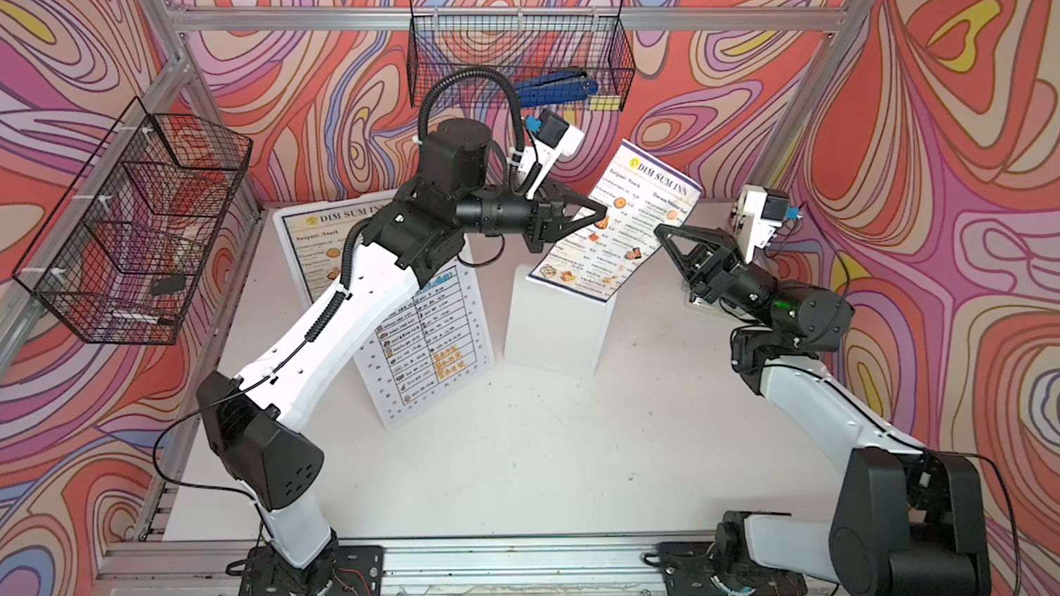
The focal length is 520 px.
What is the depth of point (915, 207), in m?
0.787
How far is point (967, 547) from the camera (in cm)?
41.9
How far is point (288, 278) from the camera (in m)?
0.874
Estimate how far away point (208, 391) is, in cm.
44.4
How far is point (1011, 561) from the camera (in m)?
0.656
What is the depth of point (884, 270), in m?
0.851
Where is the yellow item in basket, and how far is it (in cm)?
(599, 101), 85.5 cm
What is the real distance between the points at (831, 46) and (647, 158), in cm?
61.7
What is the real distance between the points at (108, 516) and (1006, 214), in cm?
131.1
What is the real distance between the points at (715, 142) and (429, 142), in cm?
87.3
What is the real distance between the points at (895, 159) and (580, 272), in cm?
58.2
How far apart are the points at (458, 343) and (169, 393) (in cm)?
54.9
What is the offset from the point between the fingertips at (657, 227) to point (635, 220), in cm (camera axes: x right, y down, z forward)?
-3.4, -0.8, -1.9
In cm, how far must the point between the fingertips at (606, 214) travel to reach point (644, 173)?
6.6
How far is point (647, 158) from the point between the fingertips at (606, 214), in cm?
8.1
